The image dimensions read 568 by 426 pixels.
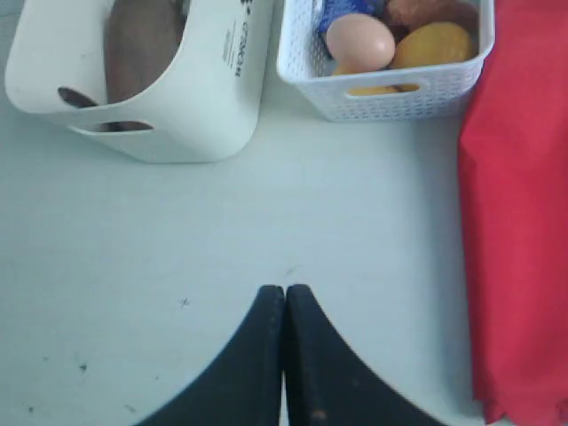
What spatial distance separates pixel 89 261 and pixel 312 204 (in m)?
0.247

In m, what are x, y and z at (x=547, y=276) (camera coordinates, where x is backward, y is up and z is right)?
(-0.292, -0.053, 0.175)

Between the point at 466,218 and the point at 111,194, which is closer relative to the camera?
the point at 466,218

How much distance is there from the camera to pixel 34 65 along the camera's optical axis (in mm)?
382

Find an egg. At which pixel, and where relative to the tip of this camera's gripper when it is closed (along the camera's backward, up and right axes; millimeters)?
[359,42], offset (-210, 150, 57)

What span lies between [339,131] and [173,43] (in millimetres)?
164

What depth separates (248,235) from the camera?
0.402 metres

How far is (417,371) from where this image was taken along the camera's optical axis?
0.318 meters

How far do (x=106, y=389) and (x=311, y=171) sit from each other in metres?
0.275

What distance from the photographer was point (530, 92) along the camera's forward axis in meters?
0.313

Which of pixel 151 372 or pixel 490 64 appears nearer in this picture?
pixel 490 64

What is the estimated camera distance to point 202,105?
1.146 ft

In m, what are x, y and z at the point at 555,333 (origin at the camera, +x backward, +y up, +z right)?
(-0.282, -0.088, 0.174)

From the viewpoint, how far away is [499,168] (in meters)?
0.312

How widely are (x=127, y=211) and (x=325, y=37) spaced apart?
10.44 inches

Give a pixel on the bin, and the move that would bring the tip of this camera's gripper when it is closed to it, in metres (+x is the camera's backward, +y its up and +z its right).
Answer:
(191, 89), offset (-0.209, 0.114, -0.070)

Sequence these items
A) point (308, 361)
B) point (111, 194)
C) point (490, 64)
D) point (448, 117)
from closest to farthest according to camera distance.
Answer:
point (308, 361) → point (490, 64) → point (448, 117) → point (111, 194)

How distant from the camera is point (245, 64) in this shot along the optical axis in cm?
40.1

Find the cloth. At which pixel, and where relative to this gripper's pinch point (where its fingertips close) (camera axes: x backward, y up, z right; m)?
[519,223], offset (-0.183, 0.015, 0.161)

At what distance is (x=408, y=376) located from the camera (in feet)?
1.045
